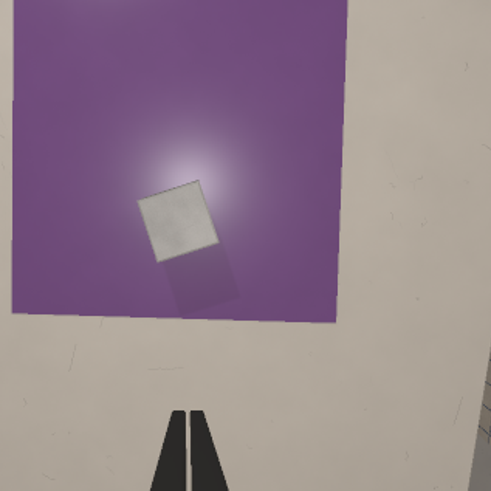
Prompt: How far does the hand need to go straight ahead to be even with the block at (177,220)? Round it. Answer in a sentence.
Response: The block at (177,220) lies ahead of the gripper tips, along the gripper axis, by 26 centimetres.

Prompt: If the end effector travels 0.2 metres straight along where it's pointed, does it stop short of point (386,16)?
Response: Yes

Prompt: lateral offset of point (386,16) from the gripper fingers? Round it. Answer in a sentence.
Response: Taken left-right from the claw, point (386,16) is located 17 centimetres to the right.

